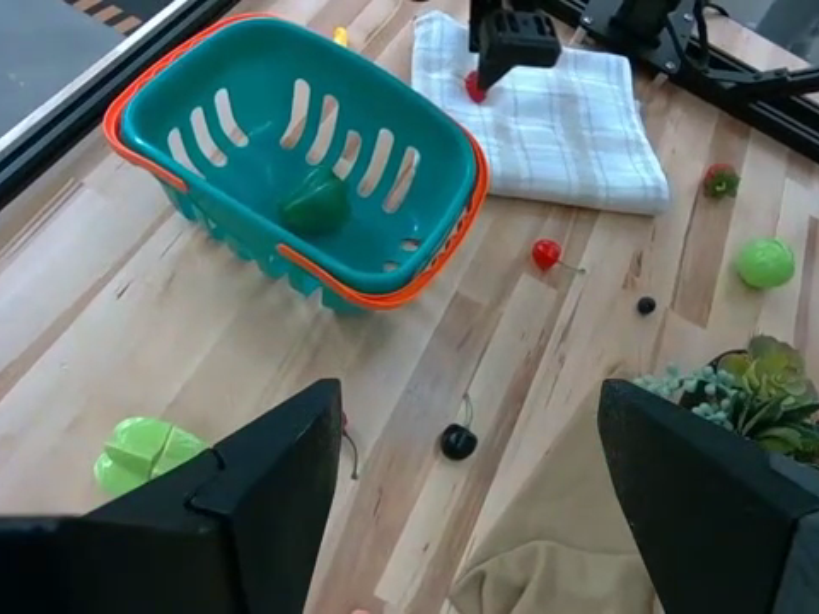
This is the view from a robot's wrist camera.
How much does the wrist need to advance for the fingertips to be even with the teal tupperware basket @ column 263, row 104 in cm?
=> 37.6
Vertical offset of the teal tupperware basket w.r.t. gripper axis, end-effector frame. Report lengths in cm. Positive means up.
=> 6.1
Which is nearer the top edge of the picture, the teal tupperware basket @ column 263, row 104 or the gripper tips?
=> the teal tupperware basket @ column 263, row 104
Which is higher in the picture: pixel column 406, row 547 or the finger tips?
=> the finger tips
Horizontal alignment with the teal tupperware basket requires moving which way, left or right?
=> left
